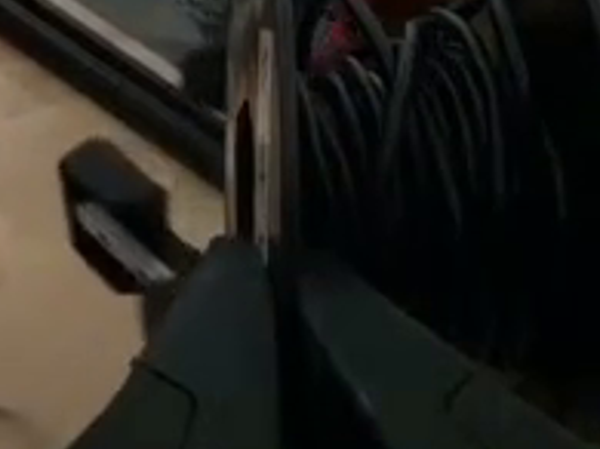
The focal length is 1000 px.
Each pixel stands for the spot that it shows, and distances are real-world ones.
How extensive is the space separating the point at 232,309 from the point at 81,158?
242 millimetres

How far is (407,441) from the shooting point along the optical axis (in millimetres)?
68

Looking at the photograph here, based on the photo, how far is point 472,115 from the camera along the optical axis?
0.133m

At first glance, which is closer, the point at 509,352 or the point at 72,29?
the point at 509,352

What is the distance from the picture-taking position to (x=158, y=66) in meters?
0.739

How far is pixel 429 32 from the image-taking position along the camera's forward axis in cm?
13.7

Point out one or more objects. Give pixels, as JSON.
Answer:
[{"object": "thin black cord", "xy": [432, 155]}]

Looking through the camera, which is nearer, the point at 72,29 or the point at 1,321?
the point at 1,321

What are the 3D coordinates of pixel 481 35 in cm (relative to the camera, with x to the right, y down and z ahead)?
(2.4, -2.6, 13.7)

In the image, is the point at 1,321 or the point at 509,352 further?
the point at 1,321

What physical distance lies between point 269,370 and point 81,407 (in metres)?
0.321

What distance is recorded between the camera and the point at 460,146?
5.21 inches

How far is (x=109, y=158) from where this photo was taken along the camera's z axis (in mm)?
322

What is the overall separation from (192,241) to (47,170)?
0.299 feet

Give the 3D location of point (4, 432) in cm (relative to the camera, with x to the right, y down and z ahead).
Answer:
(-10.3, 7.1, 34.4)

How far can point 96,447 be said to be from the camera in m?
0.064

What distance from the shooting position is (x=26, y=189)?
1.628ft

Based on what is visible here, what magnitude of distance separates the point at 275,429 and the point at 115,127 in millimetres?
583
